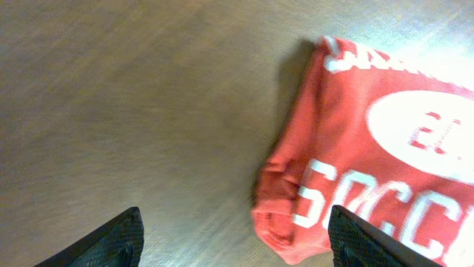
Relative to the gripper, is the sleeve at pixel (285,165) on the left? no
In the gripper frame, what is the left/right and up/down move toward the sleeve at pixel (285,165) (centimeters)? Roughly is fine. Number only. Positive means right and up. [4, -4]
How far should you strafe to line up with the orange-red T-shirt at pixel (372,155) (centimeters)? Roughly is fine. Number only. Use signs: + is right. 11
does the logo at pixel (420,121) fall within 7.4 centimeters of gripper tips no
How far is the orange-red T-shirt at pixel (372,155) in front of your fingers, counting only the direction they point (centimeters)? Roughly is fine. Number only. 9
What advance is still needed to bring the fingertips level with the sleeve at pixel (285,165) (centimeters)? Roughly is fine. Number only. 9
